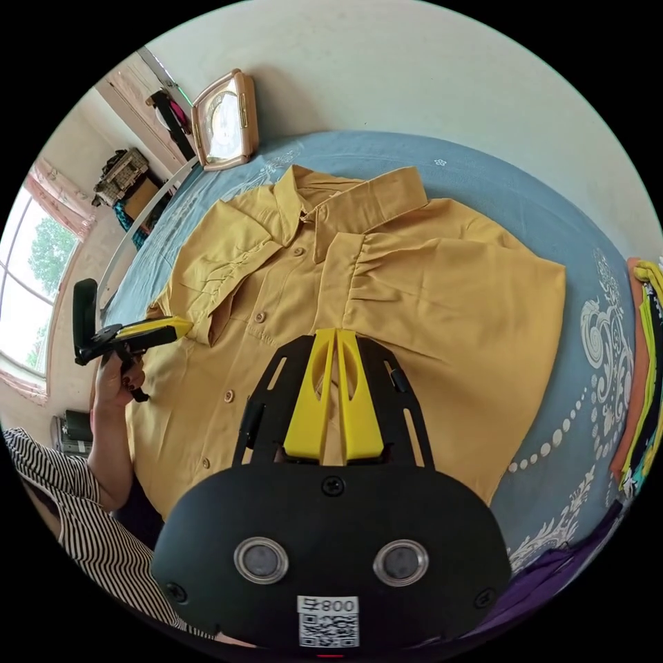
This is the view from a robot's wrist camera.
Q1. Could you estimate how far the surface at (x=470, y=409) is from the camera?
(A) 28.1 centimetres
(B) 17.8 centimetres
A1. B

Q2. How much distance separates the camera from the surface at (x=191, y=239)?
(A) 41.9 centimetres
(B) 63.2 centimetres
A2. A

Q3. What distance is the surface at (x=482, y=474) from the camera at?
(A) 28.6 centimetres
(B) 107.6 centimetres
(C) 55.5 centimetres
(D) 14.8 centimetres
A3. D

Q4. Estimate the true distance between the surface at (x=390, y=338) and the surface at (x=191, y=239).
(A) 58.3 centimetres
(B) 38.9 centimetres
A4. A

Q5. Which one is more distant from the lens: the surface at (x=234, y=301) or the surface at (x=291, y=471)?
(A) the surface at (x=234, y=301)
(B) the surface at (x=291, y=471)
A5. A

